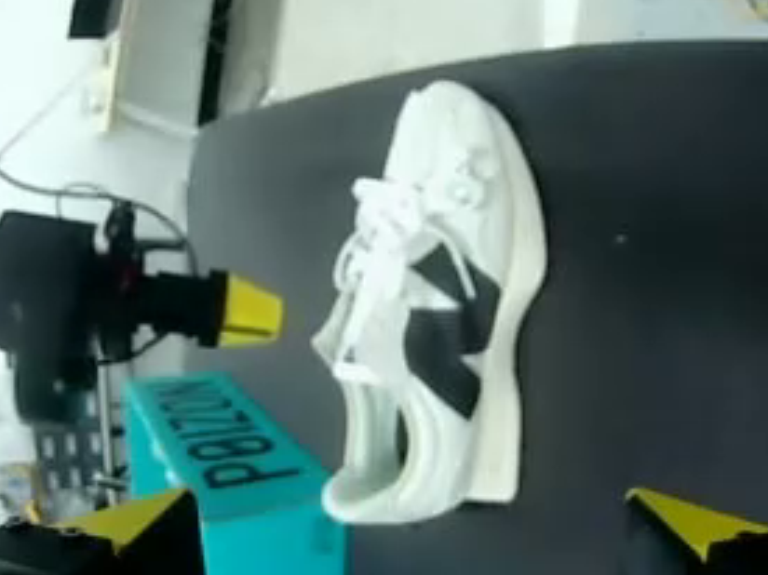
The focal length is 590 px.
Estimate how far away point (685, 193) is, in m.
0.284
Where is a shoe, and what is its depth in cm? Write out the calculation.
Position in the image: (445, 252)
Endpoints: (401, 521), (458, 84)
Size in pixels = √((458 − 401)² + (521 − 84)²) = 441 px
Physical size ≈ 27.9 cm
Distance = focal length × physical size ÷ size in pixels = 590 × 27.9 ÷ 441 = 37.3 cm
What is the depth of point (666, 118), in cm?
29.1
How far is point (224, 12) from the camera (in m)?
3.123
